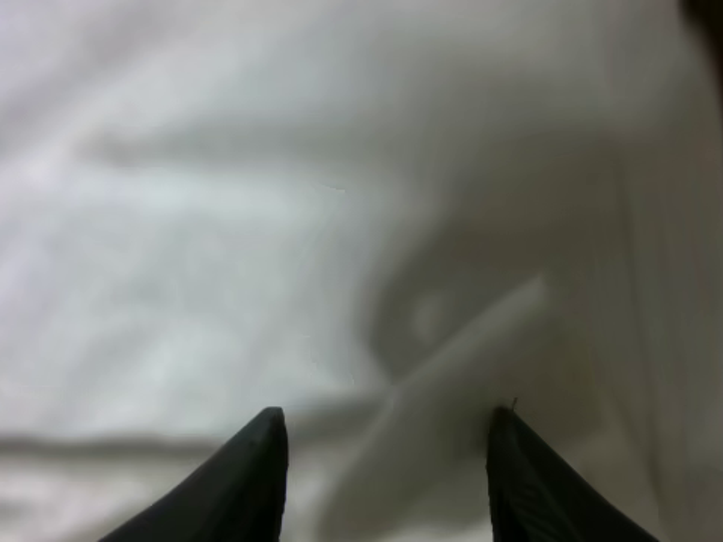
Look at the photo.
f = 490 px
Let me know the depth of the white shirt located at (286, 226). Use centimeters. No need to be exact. 14
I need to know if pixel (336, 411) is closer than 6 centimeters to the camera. No
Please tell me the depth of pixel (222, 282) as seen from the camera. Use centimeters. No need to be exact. 14
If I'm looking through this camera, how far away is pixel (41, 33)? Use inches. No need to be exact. 7
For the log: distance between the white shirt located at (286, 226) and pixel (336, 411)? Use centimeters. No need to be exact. 5
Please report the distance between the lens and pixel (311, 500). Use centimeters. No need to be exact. 13
